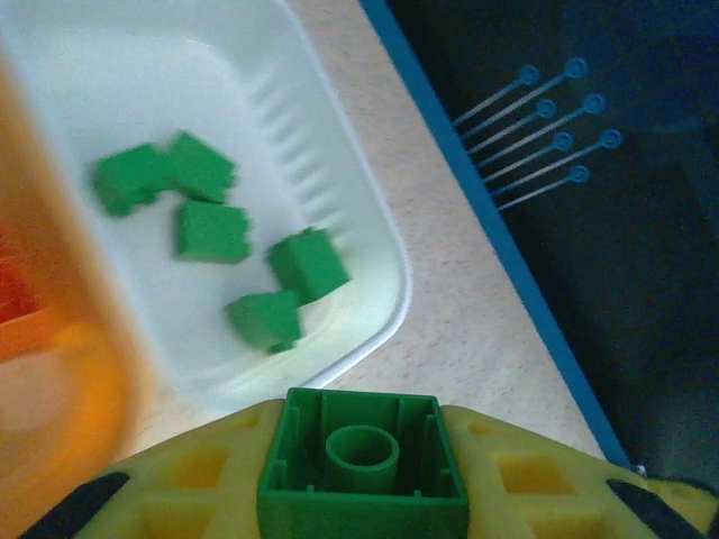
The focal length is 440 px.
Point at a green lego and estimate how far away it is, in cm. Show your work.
Position in the image: (393, 460)
Endpoints: (265, 463), (456, 463)
Size in pixels = 456 - 265 = 191 px
True size ≈ 3.1 cm
Depth = focal length · true size / size in pixels = 440 · 3.1 / 191 = 7.1 cm
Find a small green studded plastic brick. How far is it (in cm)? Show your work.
Position in the image: (210, 229)
Endpoints: (176, 229), (245, 234)
Size in pixels = √((245 - 176)² + (234 - 229)²) = 69 px
True size ≈ 3.9 cm
Depth = focal length · true size / size in pixels = 440 · 3.9 / 69 = 24.9 cm
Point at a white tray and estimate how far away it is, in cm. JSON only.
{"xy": [116, 73], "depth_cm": 25.0}
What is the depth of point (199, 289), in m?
0.251
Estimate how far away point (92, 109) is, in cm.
23.7
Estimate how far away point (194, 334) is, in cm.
24.2
